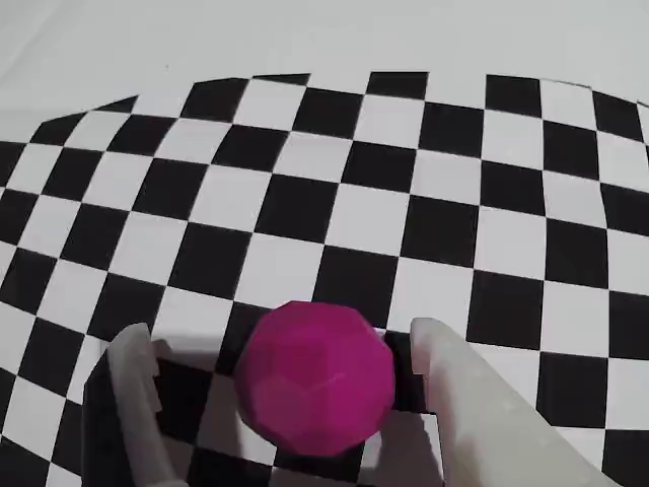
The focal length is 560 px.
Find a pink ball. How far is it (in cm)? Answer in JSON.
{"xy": [317, 374], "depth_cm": 10.1}
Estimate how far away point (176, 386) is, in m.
0.130
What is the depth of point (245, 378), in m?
0.106
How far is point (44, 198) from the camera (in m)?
0.158
